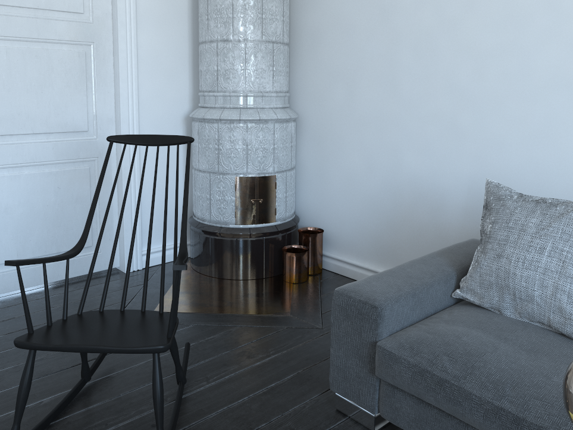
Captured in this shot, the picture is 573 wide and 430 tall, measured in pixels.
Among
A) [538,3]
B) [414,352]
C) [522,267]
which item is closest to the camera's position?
[414,352]

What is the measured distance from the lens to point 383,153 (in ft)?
10.3

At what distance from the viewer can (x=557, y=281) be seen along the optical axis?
6.00ft

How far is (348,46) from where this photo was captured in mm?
3186

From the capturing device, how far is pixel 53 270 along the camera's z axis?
3.27 metres

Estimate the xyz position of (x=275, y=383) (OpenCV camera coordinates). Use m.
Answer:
(-0.05, 0.69, 2.27)

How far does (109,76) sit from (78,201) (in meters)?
0.81

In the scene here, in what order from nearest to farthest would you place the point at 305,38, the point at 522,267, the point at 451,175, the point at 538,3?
1. the point at 522,267
2. the point at 538,3
3. the point at 451,175
4. the point at 305,38

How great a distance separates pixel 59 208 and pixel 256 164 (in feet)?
4.05

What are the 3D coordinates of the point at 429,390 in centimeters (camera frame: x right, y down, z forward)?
(44, 54, 169)

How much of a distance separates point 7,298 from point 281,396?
1.85 m

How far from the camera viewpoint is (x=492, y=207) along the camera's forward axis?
2095 millimetres

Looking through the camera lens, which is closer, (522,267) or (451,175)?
(522,267)

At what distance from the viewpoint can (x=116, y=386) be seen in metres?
2.24

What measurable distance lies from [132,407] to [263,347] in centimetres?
68

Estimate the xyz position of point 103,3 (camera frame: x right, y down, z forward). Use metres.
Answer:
(-1.14, -1.31, 3.13)

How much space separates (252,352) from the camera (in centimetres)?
252

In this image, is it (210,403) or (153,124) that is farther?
(153,124)

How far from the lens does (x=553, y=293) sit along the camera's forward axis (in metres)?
1.83

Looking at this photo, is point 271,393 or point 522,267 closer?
point 522,267

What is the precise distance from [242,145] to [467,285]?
1.66 metres

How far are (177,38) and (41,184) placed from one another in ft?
4.24

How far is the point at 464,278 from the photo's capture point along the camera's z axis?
2.13m
